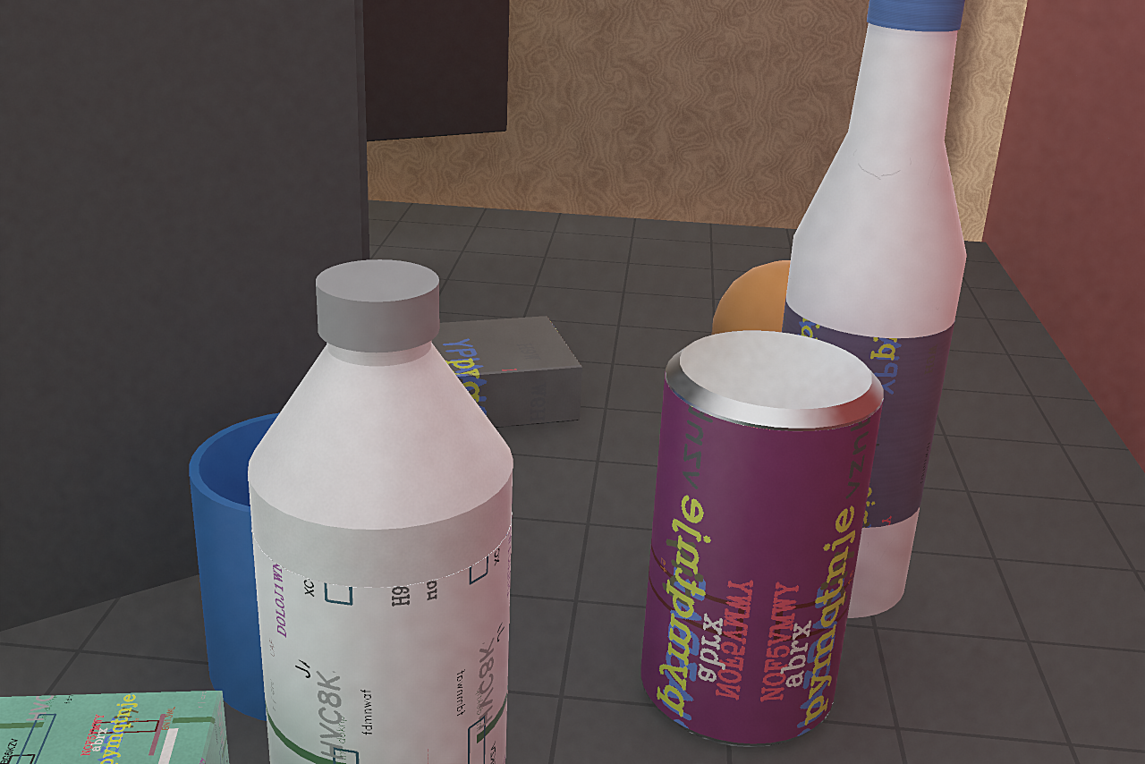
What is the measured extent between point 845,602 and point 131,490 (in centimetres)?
25.4

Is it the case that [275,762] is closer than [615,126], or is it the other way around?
[275,762]

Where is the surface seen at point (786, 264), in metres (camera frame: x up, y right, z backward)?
(0.059, 0.107, -0.611)

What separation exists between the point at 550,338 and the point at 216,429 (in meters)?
0.21

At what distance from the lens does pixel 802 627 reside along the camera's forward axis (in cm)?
37.5

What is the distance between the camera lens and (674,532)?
37.6 centimetres

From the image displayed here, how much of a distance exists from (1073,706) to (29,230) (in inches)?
15.05

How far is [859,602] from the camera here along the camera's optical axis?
0.46 meters

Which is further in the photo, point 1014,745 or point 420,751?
point 1014,745

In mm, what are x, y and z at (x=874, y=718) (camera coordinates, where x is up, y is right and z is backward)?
(-113, 102, -412)

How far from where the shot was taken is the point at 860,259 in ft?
1.34

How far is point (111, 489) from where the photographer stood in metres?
0.44

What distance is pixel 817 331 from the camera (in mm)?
426

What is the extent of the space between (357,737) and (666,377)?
137 millimetres

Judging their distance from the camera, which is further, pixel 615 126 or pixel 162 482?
pixel 615 126

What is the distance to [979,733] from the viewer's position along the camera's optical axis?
408 mm

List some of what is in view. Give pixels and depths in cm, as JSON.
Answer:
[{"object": "bottle", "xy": [383, 541], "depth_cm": 29.3}]

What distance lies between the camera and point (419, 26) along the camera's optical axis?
0.77 m
